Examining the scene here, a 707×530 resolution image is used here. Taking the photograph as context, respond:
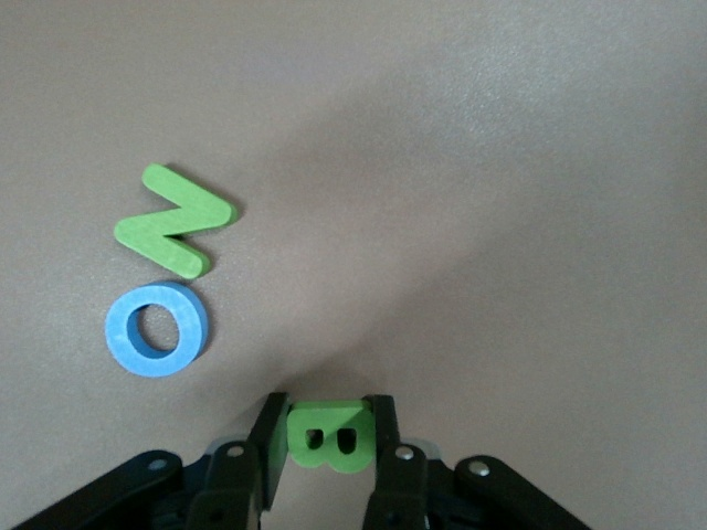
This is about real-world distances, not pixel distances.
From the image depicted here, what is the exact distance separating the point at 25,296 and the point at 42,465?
62mm

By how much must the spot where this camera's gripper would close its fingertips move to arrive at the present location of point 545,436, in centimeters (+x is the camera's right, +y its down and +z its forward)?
(8.4, 0.3, 0.2)

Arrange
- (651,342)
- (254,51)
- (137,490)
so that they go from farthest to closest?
(651,342)
(254,51)
(137,490)

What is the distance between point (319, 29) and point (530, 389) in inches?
6.00

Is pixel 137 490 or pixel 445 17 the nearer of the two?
pixel 137 490

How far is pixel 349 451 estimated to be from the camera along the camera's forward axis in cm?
15.3

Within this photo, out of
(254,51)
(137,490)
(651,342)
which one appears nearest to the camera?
(137,490)

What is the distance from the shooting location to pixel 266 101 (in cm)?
14.7

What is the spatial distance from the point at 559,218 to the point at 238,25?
133mm

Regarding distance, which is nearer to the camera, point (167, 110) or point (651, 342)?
point (167, 110)

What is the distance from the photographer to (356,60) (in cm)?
14.8

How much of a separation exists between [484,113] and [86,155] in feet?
0.457

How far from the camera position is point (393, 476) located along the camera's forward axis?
10.5 centimetres

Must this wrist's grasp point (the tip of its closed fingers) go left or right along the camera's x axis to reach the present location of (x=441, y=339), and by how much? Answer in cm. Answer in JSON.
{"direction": "right", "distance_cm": 4.2}

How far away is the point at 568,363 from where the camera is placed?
164mm

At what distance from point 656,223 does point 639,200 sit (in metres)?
0.012

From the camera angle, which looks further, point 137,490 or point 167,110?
point 167,110

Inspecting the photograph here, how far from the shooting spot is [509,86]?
152 millimetres

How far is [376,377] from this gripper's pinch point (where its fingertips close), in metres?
0.029

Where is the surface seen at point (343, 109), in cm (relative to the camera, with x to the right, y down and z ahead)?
(-0.5, -5.6, 14.9)

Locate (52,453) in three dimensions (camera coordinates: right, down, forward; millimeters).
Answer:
(-111, 67, 155)

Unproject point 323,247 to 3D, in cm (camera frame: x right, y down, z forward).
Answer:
(-1.2, -0.8, 15.4)

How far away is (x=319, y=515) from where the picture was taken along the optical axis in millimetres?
164

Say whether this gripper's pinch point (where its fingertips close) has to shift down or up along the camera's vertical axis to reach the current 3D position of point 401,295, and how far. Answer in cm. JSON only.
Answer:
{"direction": "up", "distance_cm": 5.3}

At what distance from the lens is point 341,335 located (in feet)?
0.516

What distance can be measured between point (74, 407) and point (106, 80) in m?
0.116

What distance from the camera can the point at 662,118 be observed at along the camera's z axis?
15.7 centimetres
